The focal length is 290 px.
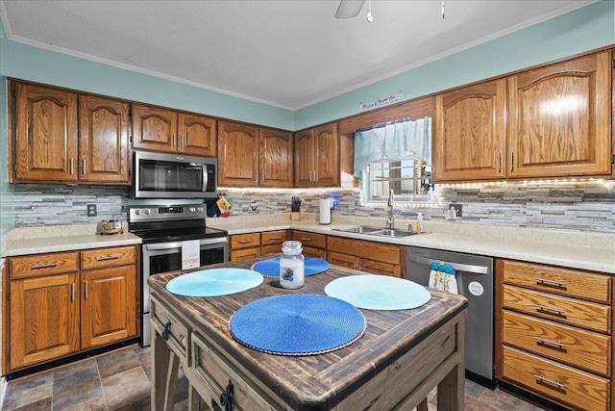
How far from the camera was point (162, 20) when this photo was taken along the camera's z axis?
2.16 m

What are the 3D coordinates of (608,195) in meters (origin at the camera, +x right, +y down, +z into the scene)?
(2.06, -0.07, 2.01)

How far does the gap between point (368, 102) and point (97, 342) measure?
3.40 metres

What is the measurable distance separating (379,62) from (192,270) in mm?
2509

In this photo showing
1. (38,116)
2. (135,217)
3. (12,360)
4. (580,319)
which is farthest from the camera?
(135,217)

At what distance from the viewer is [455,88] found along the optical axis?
8.18 feet

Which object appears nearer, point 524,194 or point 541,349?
point 541,349

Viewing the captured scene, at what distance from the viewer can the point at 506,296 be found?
1911 mm

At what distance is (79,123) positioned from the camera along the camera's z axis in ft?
8.38

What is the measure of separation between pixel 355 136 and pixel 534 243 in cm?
213

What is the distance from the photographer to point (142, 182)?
2.82m

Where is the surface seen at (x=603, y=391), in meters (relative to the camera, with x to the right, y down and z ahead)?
(1.60, 1.00, 1.58)

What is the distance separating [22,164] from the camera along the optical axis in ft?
7.60

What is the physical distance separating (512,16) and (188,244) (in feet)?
10.4

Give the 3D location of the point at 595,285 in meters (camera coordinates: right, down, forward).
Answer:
(1.58, 0.44, 1.61)

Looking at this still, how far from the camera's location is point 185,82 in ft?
10.6

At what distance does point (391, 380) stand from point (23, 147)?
304 centimetres

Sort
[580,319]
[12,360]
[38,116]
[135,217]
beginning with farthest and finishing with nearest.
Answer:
1. [135,217]
2. [38,116]
3. [12,360]
4. [580,319]

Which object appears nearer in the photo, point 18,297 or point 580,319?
point 580,319

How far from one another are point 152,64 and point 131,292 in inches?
84.1

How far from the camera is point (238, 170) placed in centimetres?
356

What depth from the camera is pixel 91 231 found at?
2.78 meters
